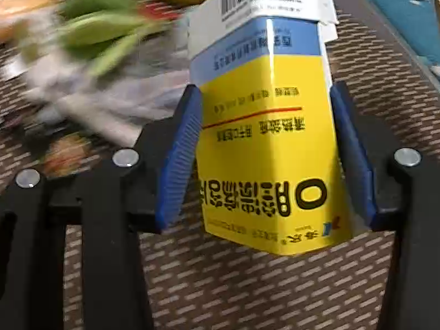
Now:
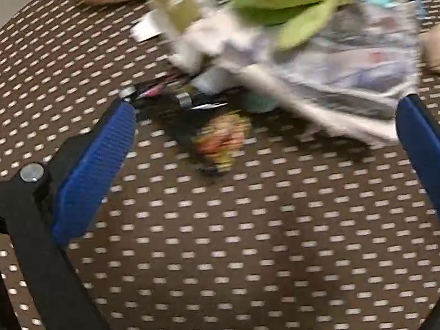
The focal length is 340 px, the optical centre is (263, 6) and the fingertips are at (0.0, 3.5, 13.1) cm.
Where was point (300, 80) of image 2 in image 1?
[110, 105]
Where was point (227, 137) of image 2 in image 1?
[61, 159]
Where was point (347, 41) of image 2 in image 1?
[158, 65]
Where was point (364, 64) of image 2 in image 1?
[167, 86]
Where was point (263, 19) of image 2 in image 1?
[87, 53]
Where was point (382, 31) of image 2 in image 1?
[185, 54]
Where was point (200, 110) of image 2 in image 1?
[43, 136]
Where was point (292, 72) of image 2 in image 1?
[111, 98]
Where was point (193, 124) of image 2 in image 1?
[38, 149]
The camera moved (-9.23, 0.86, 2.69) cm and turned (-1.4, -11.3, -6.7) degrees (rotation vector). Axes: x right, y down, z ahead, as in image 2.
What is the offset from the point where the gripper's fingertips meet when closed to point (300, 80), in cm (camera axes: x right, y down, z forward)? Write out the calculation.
Same point in image 1: (110, 105)
Lens distortion: too large to triangulate
Estimated depth ≈ 20.6 cm
Right of the camera = (x − centre x) × depth ÷ focal length = (300 − 263) × 20.6 ÷ 340 = 2.2 cm
Down from the camera = (y − centre y) × depth ÷ focal length = (80 − 6) × 20.6 ÷ 340 = 4.5 cm
Offset = (right, down, depth) − fingertips = (2.2, 4.5, 20.6) − (0.0, 3.5, 13.1) = (2.2, 1.0, 7.5) cm
Would closing now pinch that exact spot? no
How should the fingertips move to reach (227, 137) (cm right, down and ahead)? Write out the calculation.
Same point in image 1: (61, 159)
Lens distortion: too large to triangulate
Estimated depth ≈ 20.0 cm
Right of the camera ≈ -2.3 cm
Down from the camera ≈ 8.2 cm
Offset = (right, down, depth) − fingertips = (-2.3, 8.2, 20.0) − (0.0, 3.5, 13.1) = (-2.3, 4.7, 6.9) cm
Would closing now pinch that exact spot? no
